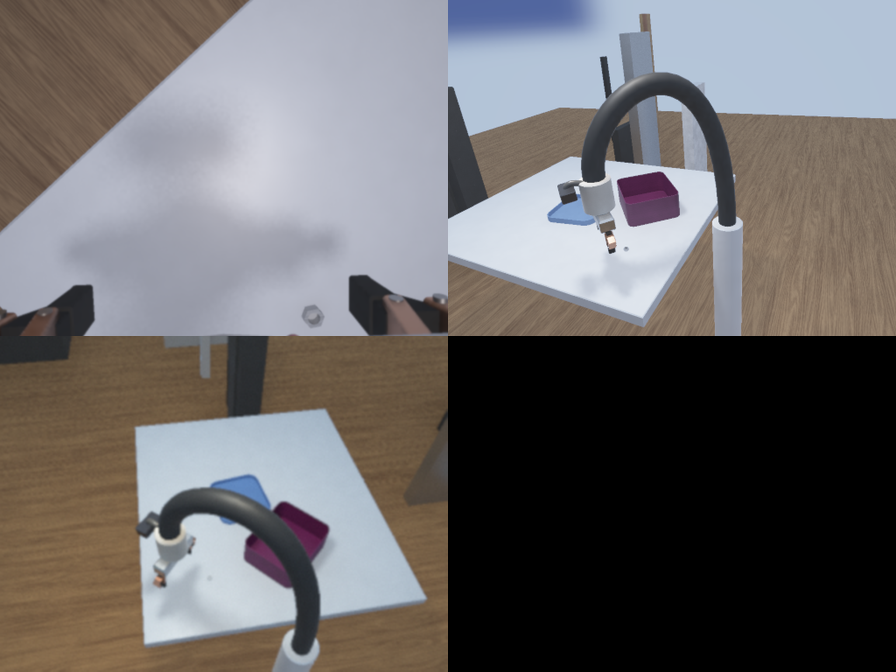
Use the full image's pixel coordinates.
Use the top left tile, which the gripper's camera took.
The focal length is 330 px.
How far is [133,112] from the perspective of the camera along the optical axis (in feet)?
0.730

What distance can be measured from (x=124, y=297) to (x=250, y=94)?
16.6 cm

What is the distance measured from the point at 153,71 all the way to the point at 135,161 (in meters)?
0.748

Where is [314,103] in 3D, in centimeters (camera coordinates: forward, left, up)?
(22.4, -6.1, 4.4)

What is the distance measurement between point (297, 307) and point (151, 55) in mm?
827

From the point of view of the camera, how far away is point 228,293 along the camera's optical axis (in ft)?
0.767

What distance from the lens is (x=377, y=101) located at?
225 millimetres

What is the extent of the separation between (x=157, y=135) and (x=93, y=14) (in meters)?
0.838

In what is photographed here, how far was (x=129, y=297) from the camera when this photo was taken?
23.3 centimetres

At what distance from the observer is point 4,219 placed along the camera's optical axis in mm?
938

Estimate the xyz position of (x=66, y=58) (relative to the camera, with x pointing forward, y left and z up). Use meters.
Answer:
(0.907, 0.427, 0.296)

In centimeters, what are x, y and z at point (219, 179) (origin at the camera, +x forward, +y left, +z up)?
(22.7, 0.3, -0.7)

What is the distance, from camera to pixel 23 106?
0.915 meters

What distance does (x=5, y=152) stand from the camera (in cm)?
92.4

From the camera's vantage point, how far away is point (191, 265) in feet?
0.760

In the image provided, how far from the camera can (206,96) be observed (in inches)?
8.76

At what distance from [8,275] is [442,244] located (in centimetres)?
30.3
